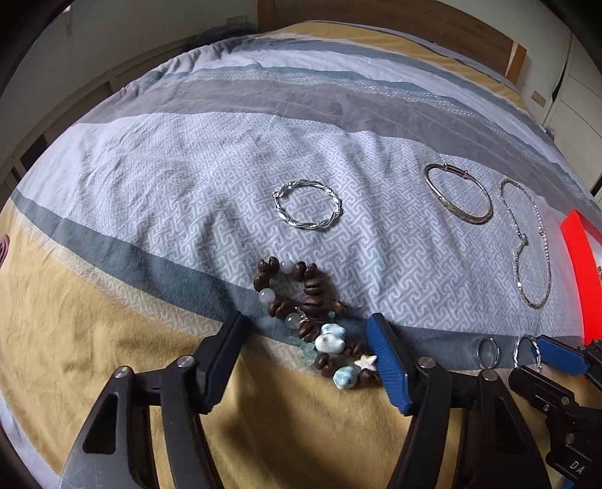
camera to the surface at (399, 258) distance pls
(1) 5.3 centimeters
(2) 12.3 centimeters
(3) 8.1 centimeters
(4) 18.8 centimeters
2
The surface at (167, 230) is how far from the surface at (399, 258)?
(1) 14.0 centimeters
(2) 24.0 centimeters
1
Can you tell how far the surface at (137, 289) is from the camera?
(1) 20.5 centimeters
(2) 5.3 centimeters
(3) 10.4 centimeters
3
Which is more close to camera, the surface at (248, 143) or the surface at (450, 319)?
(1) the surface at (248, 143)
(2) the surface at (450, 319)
2
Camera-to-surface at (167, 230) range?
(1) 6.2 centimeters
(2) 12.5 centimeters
2
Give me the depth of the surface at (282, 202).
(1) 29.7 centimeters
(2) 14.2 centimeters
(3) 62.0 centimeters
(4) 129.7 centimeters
2
